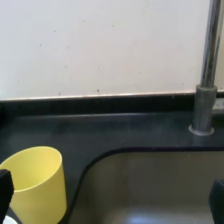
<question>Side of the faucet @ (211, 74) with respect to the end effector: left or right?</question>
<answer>Pretty sure it's right.</answer>
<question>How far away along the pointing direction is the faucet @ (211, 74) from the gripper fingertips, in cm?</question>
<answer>Something like 30.8 cm.</answer>
